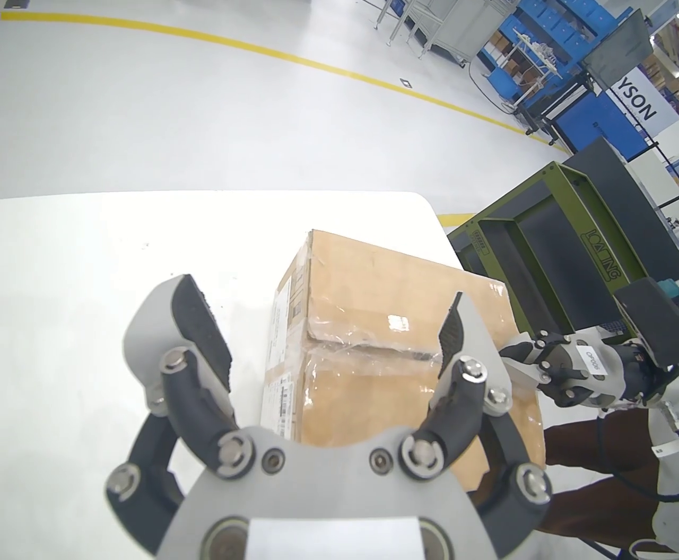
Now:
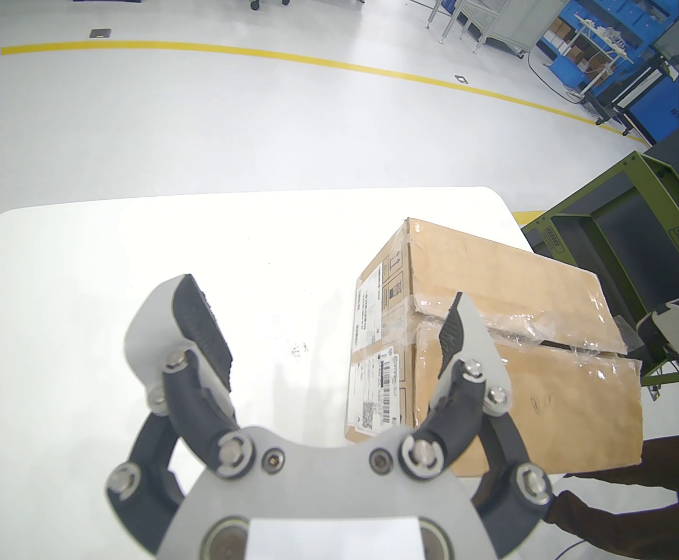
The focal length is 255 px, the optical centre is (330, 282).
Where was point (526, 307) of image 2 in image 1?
[430, 323]
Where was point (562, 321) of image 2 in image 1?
hidden
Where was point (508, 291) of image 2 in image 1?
[413, 307]
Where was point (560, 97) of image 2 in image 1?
[495, 107]
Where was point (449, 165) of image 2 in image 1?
[391, 167]
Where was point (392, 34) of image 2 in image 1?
[341, 31]
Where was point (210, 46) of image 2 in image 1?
[141, 23]
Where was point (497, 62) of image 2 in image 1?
[440, 70]
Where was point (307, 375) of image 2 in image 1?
hidden
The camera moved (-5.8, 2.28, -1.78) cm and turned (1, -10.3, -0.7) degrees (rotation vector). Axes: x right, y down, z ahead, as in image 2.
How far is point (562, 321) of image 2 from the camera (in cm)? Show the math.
Match in image 1: hidden, so can't triangulate
Depth by eye ≈ 28.2 cm
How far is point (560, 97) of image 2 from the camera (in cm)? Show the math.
Match in image 1: (495, 107)
Lens distortion: too large to triangulate
Depth by eye ≈ 304.1 cm
